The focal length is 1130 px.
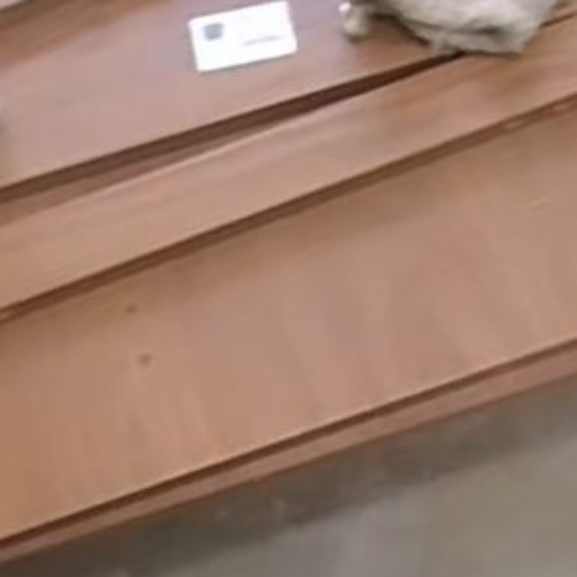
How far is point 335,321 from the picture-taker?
62.4 centimetres

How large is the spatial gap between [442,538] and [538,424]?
0.314 ft

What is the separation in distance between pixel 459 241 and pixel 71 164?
0.761ft

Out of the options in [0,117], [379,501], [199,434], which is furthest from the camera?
[379,501]

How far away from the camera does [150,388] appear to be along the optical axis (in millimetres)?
614

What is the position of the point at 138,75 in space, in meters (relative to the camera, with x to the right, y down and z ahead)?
(-0.092, -0.130, 0.684)

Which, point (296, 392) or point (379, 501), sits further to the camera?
point (379, 501)

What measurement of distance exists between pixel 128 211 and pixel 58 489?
0.166 meters

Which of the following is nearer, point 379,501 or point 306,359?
point 306,359

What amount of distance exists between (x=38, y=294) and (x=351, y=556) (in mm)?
259

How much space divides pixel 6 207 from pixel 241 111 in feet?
0.496

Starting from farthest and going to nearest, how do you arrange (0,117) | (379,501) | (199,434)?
(379,501) > (0,117) > (199,434)

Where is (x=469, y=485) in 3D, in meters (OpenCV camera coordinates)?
(0.115, 0.125, 0.728)

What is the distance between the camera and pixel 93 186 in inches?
26.11

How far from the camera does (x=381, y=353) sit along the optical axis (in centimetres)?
61.3

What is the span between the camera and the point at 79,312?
633 millimetres

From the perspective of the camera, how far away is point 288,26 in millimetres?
687

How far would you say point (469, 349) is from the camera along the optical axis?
611 millimetres

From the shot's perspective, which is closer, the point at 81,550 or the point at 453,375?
the point at 453,375

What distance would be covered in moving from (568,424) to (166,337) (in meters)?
0.275

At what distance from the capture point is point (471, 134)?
2.170 feet

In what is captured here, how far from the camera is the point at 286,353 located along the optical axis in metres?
0.618

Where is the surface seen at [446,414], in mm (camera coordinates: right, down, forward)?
(83, 67, 607)
